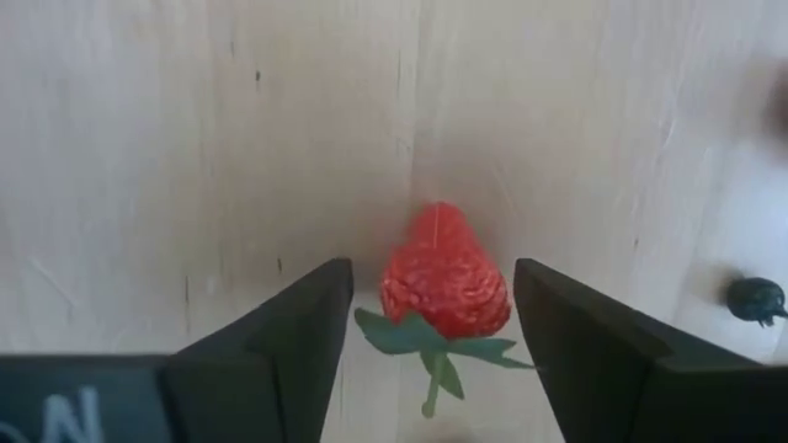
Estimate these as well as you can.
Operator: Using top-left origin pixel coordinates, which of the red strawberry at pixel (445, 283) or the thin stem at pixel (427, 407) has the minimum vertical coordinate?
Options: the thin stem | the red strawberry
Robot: the red strawberry
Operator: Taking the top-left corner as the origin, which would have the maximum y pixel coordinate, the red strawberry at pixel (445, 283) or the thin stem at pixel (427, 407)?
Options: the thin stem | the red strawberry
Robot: the thin stem
